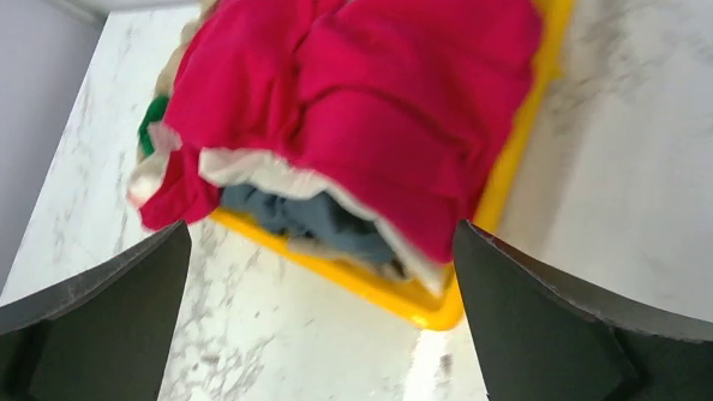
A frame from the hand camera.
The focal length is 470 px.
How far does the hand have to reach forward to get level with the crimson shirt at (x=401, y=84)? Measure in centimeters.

13.1cm more.

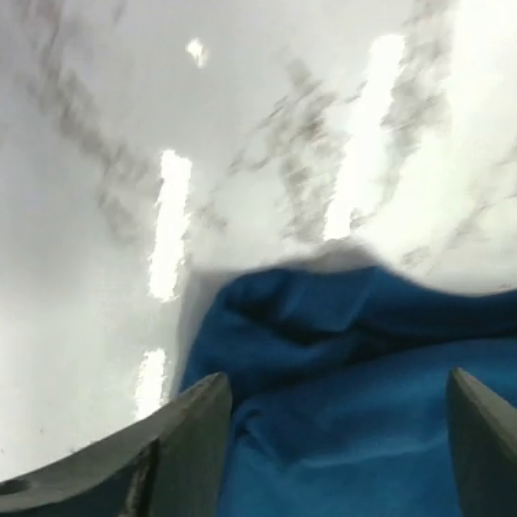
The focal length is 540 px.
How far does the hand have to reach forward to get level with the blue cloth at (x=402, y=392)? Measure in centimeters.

2.8cm more.

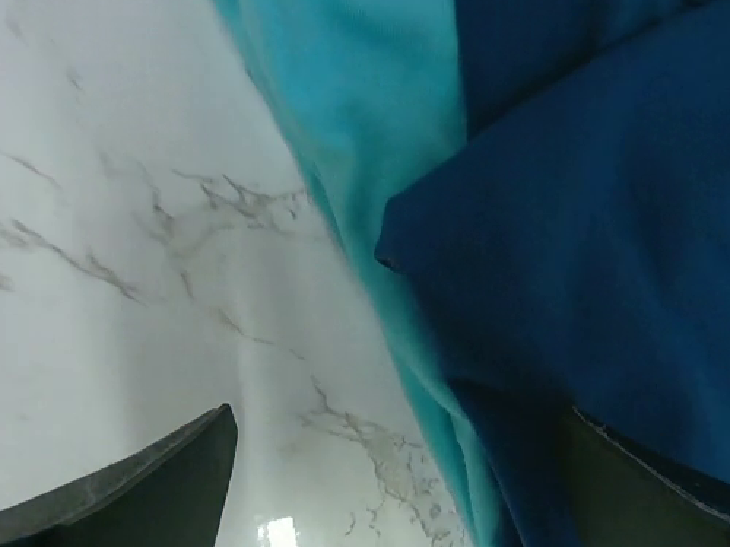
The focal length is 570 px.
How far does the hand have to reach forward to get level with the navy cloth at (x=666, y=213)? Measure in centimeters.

4.7cm more.

